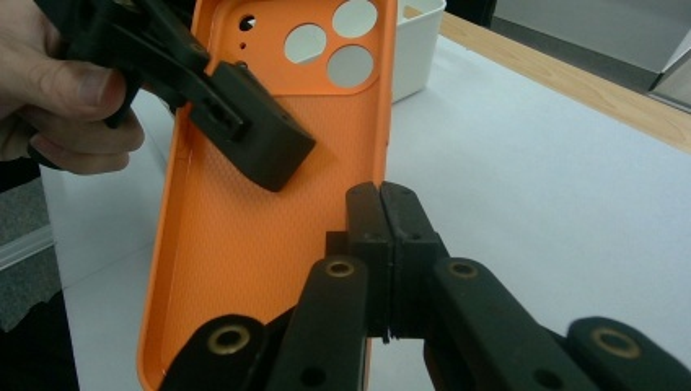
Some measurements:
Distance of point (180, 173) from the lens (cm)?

about 16.2 cm

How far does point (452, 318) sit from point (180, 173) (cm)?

about 14.1 cm

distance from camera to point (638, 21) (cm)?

about 134.5 cm

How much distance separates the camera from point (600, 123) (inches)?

about 14.0 in

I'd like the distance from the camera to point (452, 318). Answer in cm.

about 6.2 cm

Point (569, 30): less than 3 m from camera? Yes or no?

yes

